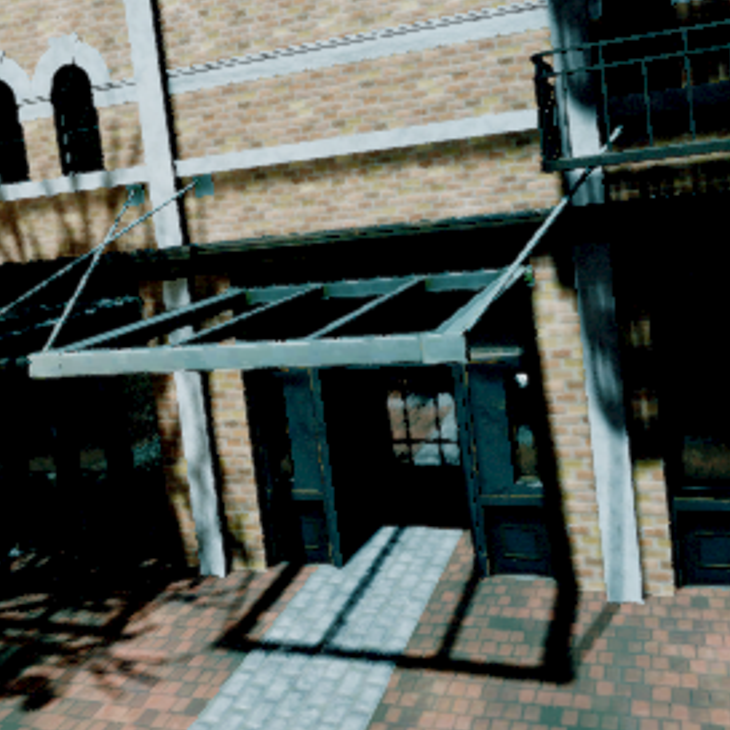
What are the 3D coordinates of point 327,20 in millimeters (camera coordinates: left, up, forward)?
(353, 3192, 7512)

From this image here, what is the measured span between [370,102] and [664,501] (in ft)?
14.1

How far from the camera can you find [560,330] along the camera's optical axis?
24.8 ft

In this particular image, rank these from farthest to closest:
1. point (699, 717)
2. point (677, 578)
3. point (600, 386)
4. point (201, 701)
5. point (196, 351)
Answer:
point (677, 578), point (600, 386), point (201, 701), point (699, 717), point (196, 351)

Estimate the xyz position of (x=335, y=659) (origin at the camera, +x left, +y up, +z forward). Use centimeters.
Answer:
(27, -232, 731)

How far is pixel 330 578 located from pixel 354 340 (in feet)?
14.2

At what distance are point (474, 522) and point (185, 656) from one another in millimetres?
2842

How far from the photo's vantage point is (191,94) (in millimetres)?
8096

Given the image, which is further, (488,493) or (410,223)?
(488,493)

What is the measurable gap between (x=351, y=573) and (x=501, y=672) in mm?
2189

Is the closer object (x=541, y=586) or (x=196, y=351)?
(x=196, y=351)

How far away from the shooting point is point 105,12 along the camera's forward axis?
817 cm

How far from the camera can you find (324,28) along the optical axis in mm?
7535

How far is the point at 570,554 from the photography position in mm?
8025

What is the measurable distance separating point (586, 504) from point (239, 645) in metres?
3.26

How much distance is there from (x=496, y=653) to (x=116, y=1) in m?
6.95

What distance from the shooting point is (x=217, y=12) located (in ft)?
25.6

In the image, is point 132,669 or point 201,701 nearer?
point 201,701

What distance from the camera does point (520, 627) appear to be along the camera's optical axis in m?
7.58

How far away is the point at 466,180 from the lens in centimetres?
749

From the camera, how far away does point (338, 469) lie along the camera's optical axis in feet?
29.1

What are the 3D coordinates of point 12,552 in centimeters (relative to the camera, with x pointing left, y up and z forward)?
(418, -214, 1021)

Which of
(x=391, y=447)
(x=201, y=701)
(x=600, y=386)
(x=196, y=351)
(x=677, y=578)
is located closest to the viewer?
(x=196, y=351)
